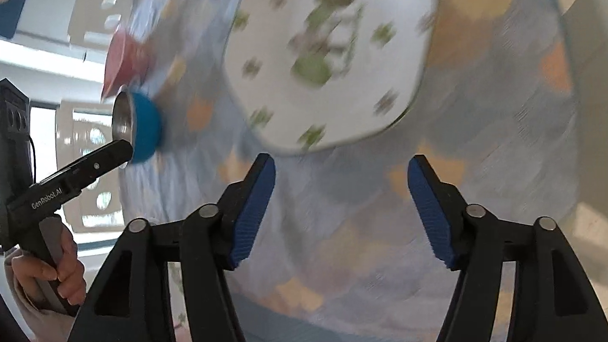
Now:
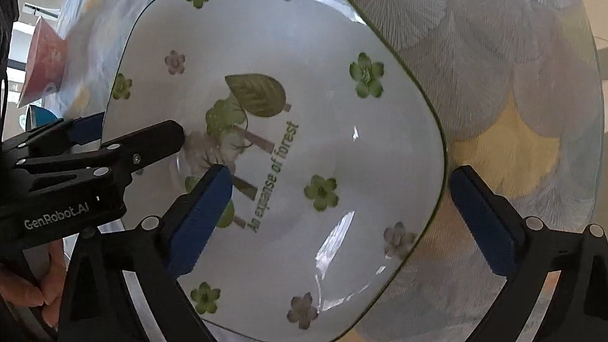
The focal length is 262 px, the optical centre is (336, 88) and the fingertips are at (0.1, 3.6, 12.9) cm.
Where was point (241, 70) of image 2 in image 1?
out of view
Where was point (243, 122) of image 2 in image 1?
[330, 15]
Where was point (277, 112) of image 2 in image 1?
[351, 2]
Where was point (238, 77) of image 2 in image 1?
out of view
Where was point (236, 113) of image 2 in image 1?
[325, 12]
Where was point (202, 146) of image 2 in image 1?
[304, 38]
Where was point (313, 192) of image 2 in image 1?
[381, 34]
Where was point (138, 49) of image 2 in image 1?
out of view
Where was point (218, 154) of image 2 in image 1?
[316, 38]
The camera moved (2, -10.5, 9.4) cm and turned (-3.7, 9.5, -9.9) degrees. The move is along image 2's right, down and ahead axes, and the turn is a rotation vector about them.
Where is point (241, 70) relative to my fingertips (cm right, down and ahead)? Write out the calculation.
Match in image 1: out of view, so can't triangulate
Depth by eye: about 13.1 cm
Right of the camera: about -5.0 cm
Down from the camera: about -0.9 cm
Offset = (right, down, depth) - fingertips = (-5.0, -0.9, 13.1) - (0.1, 3.6, 12.9) = (-5.1, -4.5, 0.2) cm
Would the fingertips close on that exact spot? no
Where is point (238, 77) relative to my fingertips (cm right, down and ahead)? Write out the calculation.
Match in image 1: out of view, so can't triangulate
Depth by eye: about 13.1 cm
Right of the camera: about -5.1 cm
Down from the camera: about -0.6 cm
Offset = (right, down, depth) - fingertips = (-5.1, -0.6, 13.1) - (0.1, 3.6, 12.9) = (-5.2, -4.2, 0.2) cm
Would the fingertips close on that exact spot? no
